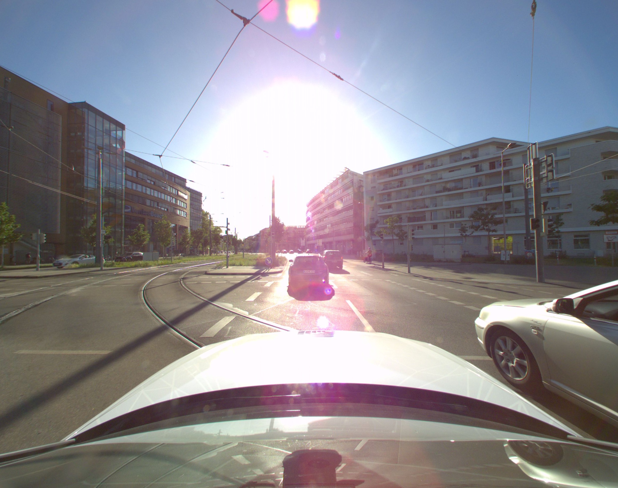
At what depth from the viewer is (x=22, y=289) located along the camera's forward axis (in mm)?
10149

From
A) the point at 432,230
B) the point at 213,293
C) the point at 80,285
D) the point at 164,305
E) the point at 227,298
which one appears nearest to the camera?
the point at 164,305

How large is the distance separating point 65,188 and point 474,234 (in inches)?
3034

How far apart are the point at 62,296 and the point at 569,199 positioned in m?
56.6

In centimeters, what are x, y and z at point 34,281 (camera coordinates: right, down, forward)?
(-1667, 227, 1385)

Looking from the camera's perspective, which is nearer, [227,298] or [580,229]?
[227,298]

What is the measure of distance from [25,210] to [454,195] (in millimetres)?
71024

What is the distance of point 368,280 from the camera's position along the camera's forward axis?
505 inches

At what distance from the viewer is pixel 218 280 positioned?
12598mm

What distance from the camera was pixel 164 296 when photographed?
7.99 m

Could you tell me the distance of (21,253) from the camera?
3395cm

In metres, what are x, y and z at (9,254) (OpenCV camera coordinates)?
(-41.50, 1.59, 31.62)

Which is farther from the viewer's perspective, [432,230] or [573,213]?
[432,230]

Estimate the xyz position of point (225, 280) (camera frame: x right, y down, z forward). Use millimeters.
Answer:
(-4858, 2047, 12768)

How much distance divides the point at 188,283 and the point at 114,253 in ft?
167

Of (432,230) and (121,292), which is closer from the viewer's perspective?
(121,292)

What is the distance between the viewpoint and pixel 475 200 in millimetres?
43585

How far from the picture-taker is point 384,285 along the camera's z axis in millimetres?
10593

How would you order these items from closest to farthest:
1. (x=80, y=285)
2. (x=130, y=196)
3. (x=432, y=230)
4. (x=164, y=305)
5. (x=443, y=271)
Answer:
(x=164, y=305) → (x=80, y=285) → (x=443, y=271) → (x=432, y=230) → (x=130, y=196)

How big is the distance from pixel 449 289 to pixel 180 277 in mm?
15024

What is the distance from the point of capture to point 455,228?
4629cm

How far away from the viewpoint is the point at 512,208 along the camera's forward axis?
133ft

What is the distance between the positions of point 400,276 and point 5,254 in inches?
1968
